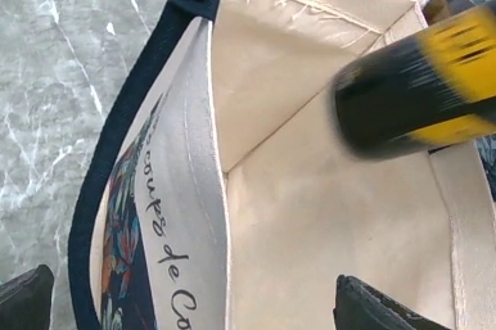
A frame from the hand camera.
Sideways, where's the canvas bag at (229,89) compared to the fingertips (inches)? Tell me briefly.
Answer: From here, 0.6 inches right.
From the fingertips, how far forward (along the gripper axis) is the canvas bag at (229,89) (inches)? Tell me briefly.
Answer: Looks like 9.7 inches.
